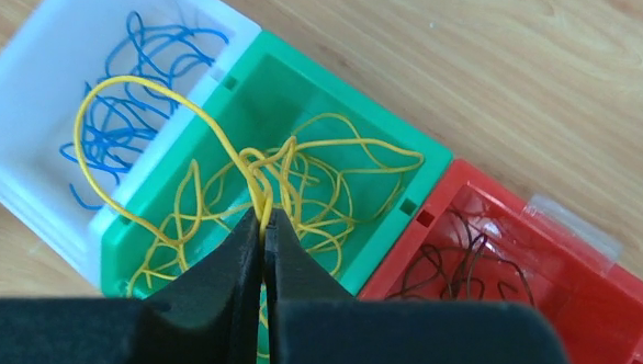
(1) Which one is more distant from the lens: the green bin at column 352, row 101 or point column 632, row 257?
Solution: Of the green bin at column 352, row 101 and point column 632, row 257, the more distant from the viewpoint is point column 632, row 257.
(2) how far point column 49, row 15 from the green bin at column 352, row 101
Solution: The distance of point column 49, row 15 from the green bin at column 352, row 101 is about 18.4 cm.
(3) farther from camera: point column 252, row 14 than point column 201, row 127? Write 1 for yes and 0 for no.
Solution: 1
